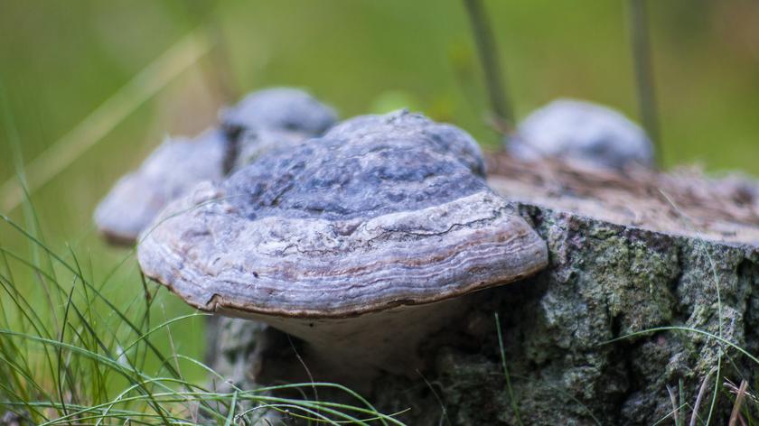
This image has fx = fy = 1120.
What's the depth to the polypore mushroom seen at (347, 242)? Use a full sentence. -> From the viewpoint of this photo, the polypore mushroom seen at (347, 242) is 41.7 centimetres away.
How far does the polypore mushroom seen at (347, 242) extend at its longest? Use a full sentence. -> Based on the photo, the length of the polypore mushroom seen at (347, 242) is estimated at 15.0 centimetres.
